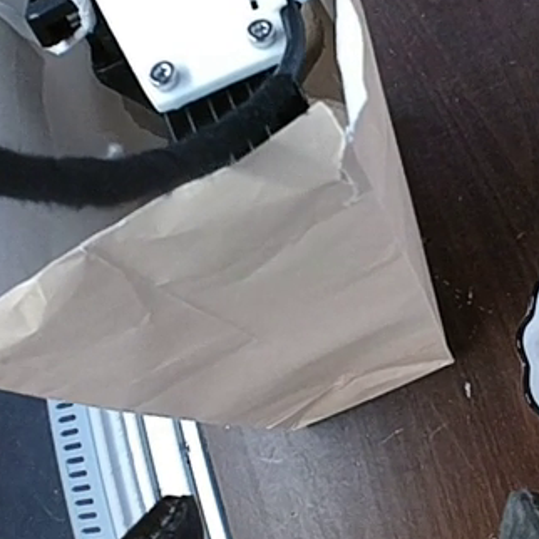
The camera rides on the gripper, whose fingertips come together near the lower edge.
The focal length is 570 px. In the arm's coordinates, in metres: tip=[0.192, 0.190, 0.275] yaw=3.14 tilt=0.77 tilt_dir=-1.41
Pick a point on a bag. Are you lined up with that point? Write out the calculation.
Bag: pixel (44, 317)
Going straight down, the gripper lands at: (417, 451)
Offset right in the picture ≈ -0.066 m
Offset up in the picture ≈ 0.040 m
Picture right, in the arm's axes = (cos(yaw), sin(yaw)) = (cos(3.14), sin(3.14)) = (-1.000, 0.002)
Picture up, in the arm's axes = (-sin(yaw), cos(yaw)) = (-0.002, -1.000)
Move = offset right × picture right + offset up × picture up = -0.066 × (-1.000, 0.002) + 0.040 × (-0.002, -1.000) = (0.066, -0.040) m
New position = tip + move = (0.192, 0.190) + (0.066, -0.040) = (0.258, 0.150) m
Length of the move = √(0.066² + (-0.040)²) = 0.077 m
Lined up (within 0.02 m)? 0.077 ≥ 0.02, so no
